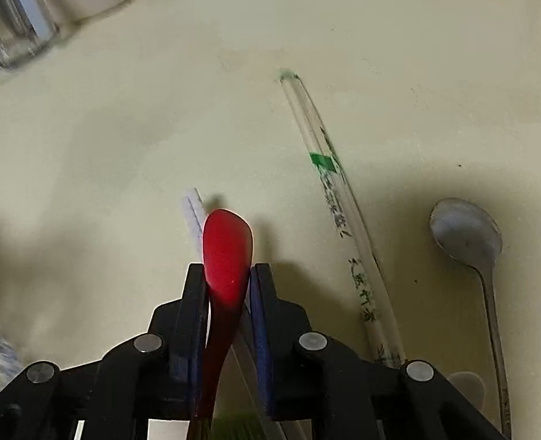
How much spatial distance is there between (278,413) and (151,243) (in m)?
0.114

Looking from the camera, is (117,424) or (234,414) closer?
(117,424)

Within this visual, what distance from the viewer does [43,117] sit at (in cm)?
24.8

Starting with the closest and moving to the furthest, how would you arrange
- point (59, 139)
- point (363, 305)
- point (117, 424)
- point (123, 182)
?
point (117, 424)
point (363, 305)
point (123, 182)
point (59, 139)

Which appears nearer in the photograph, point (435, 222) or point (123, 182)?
point (435, 222)

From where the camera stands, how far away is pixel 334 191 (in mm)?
159

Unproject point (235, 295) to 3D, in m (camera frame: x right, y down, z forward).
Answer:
(-0.011, 0.024, 0.110)

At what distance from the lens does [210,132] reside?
0.641ft

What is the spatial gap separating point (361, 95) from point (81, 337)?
0.635ft

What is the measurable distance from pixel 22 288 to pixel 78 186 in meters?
0.072

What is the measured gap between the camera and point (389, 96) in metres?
0.185

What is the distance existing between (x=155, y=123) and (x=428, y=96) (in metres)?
0.168

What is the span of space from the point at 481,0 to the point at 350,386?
33.3 cm

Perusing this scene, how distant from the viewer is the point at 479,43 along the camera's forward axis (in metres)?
0.200

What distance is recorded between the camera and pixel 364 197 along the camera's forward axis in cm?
15.5

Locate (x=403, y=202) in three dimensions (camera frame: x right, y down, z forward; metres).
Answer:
(0.059, -0.007, 0.150)

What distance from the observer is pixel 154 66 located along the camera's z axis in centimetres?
25.1

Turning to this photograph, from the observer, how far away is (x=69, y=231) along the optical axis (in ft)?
0.570

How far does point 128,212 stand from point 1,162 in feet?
0.532

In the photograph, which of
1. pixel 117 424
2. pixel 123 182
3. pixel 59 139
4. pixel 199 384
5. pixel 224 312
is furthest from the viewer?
pixel 59 139

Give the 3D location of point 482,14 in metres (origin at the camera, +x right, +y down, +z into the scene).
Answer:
(0.186, -0.163, 0.220)

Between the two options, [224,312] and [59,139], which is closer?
[224,312]

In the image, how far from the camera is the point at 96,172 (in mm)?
195
